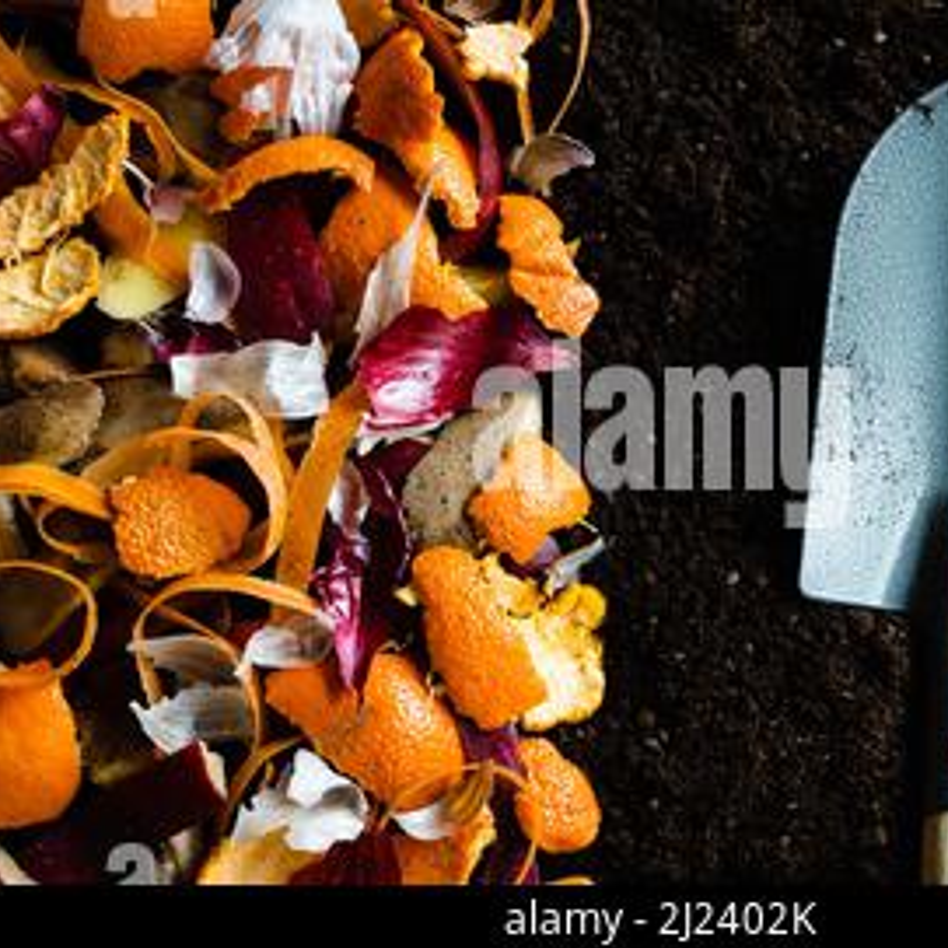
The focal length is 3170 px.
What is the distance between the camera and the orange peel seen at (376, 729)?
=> 0.830 meters
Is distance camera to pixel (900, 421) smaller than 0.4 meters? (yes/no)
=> no
